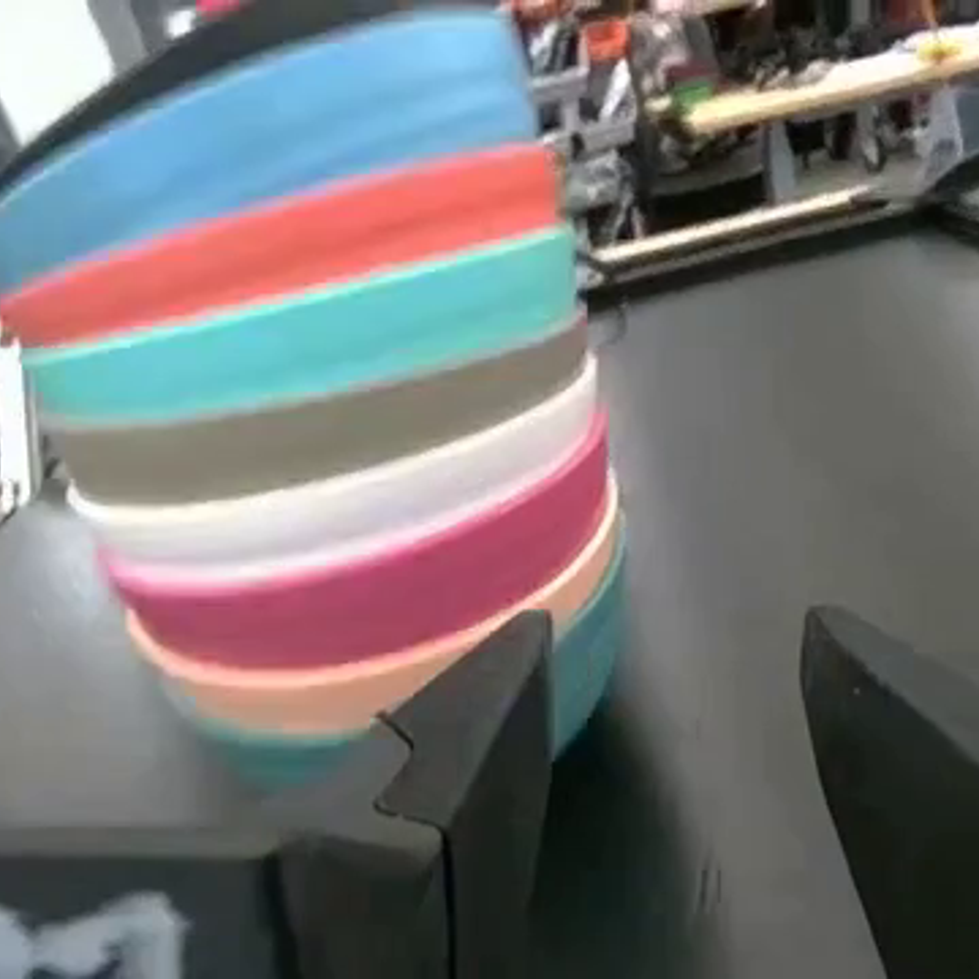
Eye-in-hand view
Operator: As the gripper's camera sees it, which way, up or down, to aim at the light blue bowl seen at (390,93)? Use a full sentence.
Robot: Seen from the hand camera, aiming at the light blue bowl seen at (390,93) calls for a shift up.
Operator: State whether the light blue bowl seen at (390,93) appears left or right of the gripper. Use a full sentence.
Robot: Relative to the end effector, the light blue bowl seen at (390,93) falls on the left.
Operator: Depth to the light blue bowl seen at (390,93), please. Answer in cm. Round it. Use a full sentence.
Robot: Looking through the camera, the light blue bowl seen at (390,93) is about 17 centimeters away.
